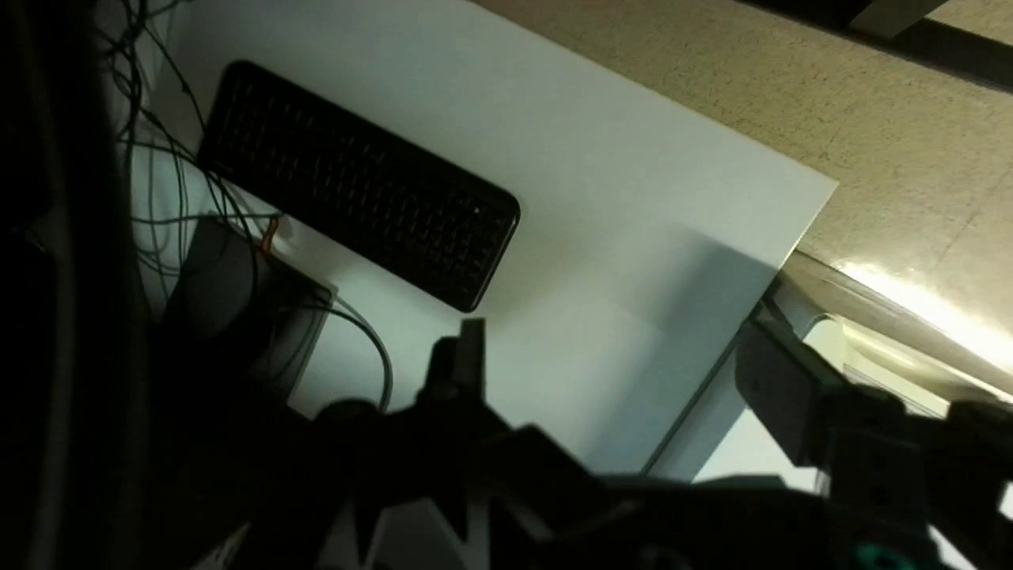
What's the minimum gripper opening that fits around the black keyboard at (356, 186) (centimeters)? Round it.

Roughly 16 centimeters.

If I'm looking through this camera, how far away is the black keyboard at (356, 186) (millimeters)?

That's 765 millimeters.

